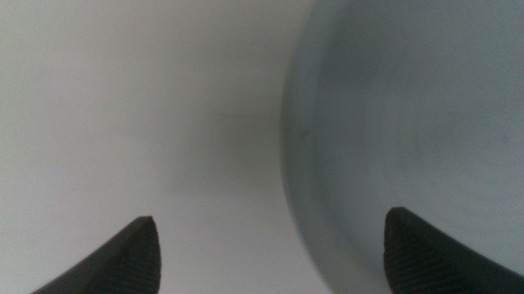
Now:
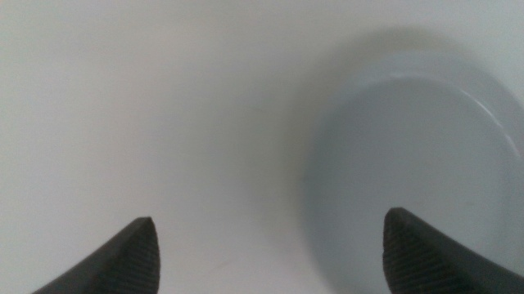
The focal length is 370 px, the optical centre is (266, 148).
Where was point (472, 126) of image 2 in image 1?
out of view
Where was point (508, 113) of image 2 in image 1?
out of view
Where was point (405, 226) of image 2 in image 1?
on the gripper
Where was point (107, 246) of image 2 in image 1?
on the gripper
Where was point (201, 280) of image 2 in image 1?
out of view
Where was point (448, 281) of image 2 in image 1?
on the gripper
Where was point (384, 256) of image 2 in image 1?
on the gripper
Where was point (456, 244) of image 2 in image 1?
on the gripper
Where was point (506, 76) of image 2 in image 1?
out of view
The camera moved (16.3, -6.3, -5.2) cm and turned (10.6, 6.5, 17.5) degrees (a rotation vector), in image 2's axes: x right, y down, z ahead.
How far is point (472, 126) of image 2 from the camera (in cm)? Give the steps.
Match in image 1: out of view, so can't triangulate
Depth by eye ≈ 24.8 cm
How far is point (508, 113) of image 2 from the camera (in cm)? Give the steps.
Match in image 1: out of view, so can't triangulate
Depth by eye ≈ 25.7 cm
